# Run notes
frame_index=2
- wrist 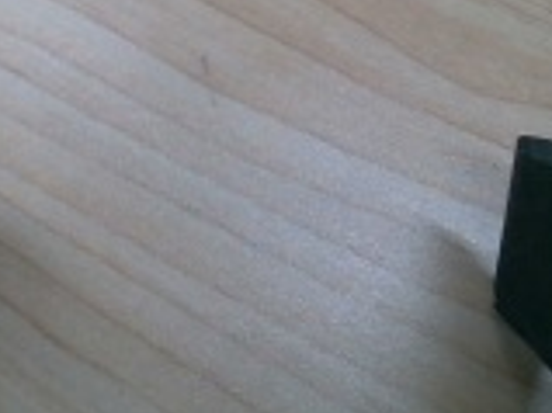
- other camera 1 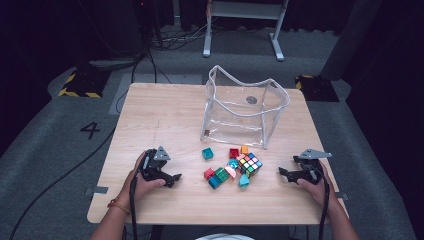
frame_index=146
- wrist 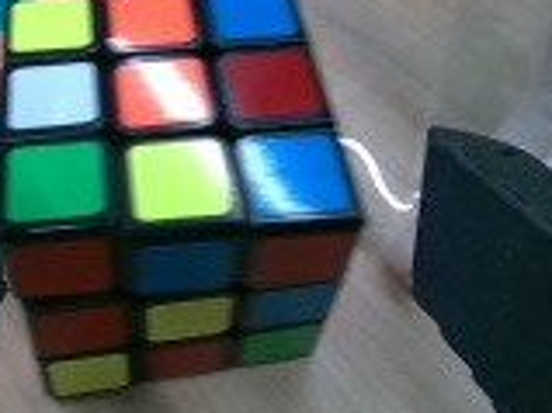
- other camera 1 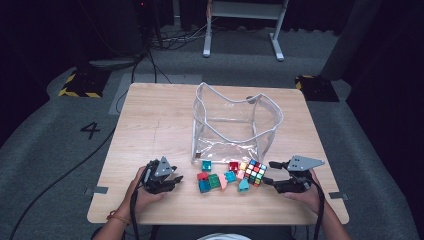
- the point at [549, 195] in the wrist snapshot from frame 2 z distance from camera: 8.4 centimeters
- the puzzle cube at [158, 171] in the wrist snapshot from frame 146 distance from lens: 12.2 centimeters
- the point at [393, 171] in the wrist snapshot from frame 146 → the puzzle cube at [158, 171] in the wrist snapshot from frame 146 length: 8.8 centimeters
